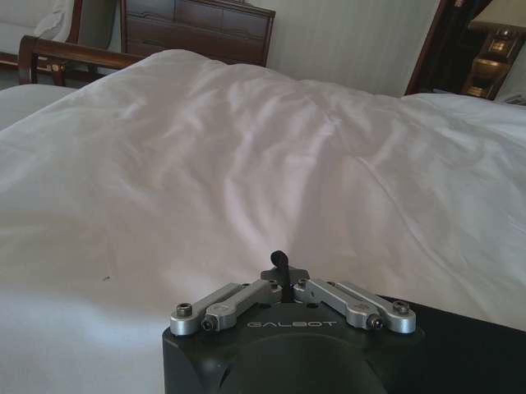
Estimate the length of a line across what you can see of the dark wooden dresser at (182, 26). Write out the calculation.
Physical span ≈ 113.6 cm
Endpoints: (121, 22), (271, 34)
Span in pixels = √((271 - 121)² + (34 - 22)²) = 150 px
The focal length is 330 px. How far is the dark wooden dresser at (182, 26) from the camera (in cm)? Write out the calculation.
Depth = focal length · physical span / span in pixels = 330 · 113.6 / 150 = 249.9 cm
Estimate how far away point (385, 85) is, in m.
3.34
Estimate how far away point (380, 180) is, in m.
0.45
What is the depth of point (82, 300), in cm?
18.5
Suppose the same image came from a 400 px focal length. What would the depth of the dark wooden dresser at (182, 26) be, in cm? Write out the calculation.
Depth = focal length · physical span / span in pixels = 400 · 113.6 / 150 = 302.9 cm
